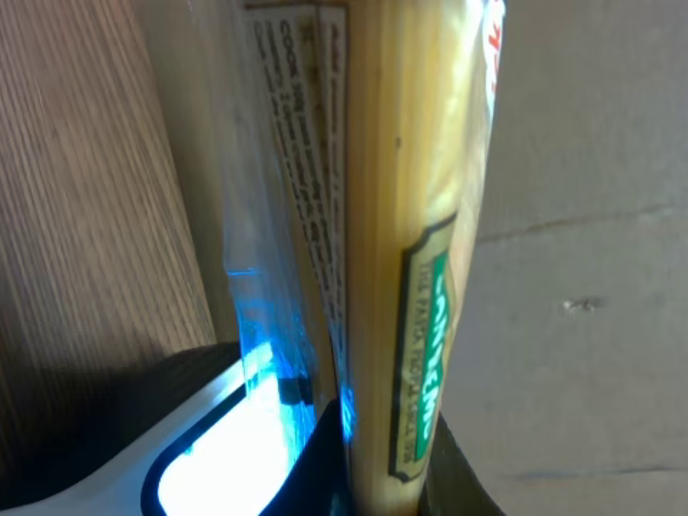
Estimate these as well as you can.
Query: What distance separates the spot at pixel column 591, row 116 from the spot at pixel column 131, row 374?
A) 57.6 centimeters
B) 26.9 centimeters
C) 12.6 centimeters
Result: B
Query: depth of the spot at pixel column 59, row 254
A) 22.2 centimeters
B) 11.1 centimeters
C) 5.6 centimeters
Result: A
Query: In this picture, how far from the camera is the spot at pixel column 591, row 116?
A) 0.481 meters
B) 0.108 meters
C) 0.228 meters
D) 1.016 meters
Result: C
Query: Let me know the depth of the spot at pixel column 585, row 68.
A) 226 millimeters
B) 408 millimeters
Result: A
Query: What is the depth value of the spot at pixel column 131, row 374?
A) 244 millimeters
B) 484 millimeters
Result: A
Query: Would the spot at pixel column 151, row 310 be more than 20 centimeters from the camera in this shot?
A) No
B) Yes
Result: B
